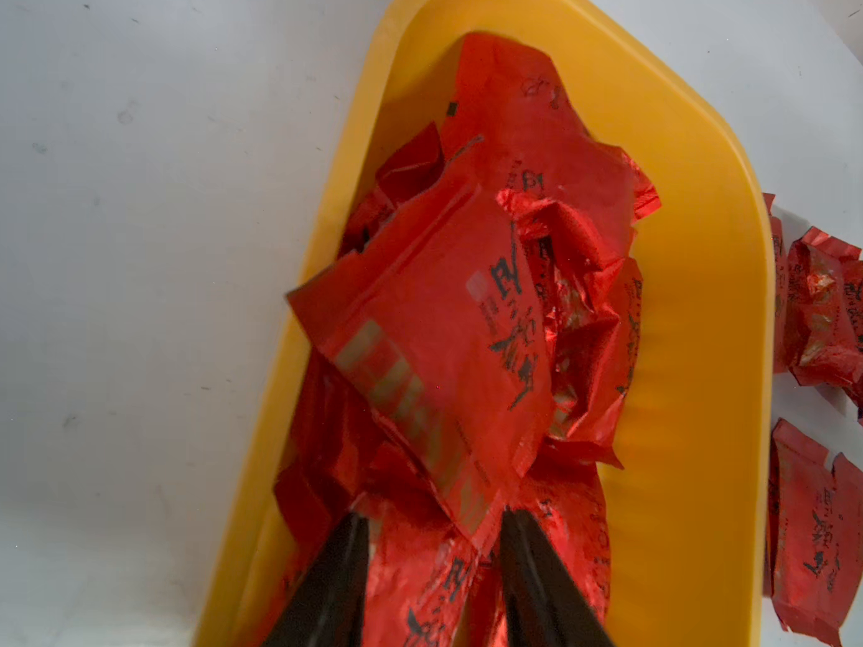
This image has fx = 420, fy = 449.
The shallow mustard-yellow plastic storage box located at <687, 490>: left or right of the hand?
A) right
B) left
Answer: A)
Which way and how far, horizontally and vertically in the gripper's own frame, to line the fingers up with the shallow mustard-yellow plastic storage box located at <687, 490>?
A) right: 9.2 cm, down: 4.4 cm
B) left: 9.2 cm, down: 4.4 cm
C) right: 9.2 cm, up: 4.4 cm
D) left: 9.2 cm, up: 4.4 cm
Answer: A)
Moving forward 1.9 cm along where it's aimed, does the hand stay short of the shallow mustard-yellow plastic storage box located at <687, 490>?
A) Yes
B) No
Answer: A)
